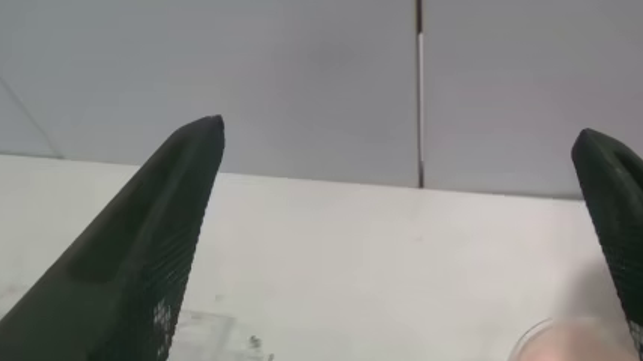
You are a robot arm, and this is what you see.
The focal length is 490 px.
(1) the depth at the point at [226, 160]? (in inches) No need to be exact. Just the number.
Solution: 19
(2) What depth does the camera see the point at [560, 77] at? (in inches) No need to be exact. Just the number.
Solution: 13
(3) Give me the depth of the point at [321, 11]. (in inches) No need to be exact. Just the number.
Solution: 13
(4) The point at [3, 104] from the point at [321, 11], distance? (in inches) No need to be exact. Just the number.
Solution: 14
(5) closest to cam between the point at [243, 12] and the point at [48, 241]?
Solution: point at [243, 12]
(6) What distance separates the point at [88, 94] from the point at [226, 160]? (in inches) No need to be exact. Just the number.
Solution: 5
